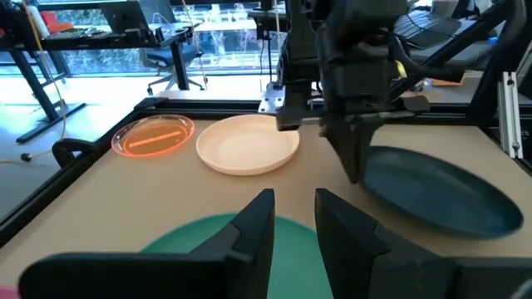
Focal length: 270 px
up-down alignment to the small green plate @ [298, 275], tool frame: down 15.5 centimeters
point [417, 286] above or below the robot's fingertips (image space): below
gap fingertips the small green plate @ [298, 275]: 19.5 centimeters
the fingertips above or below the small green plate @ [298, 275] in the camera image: above
